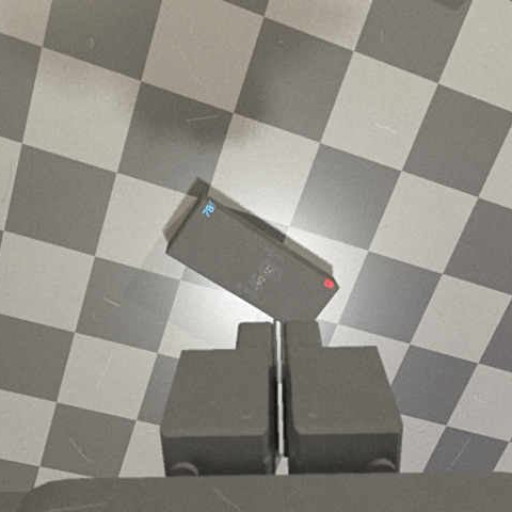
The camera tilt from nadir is 20°.
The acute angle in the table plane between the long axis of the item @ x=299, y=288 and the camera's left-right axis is 35°.
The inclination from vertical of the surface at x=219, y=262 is 90°.
